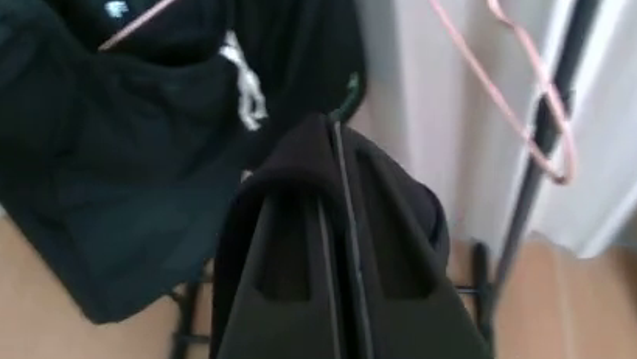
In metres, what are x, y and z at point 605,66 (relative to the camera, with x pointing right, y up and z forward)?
(0.450, 0.179, 0.814)

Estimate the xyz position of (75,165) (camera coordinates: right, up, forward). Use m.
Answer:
(-0.245, 0.014, 0.495)

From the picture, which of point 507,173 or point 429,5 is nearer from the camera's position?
point 429,5

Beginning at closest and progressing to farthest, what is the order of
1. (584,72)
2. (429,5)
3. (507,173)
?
(429,5) → (584,72) → (507,173)

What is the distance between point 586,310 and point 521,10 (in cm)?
84.2

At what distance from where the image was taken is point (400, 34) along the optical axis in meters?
0.695

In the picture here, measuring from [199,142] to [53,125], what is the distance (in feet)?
0.581

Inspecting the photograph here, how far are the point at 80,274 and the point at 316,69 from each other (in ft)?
1.296

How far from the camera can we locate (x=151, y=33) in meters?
0.500

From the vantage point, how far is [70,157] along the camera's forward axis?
481mm

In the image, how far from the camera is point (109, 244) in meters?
0.614

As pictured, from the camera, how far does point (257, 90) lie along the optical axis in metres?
0.570

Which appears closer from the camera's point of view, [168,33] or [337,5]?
[168,33]

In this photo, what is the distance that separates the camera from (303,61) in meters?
0.627

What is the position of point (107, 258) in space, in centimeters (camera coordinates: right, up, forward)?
(-26.5, -10.0, 62.3)

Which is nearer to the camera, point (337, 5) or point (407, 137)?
point (337, 5)

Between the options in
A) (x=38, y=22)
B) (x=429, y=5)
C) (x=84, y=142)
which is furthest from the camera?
(x=429, y=5)

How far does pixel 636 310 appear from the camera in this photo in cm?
121.3

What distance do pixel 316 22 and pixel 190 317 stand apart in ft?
3.274

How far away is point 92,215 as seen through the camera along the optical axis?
577 millimetres

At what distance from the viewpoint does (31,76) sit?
0.422 metres

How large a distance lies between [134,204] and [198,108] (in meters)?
0.159

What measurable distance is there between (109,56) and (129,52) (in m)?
0.062
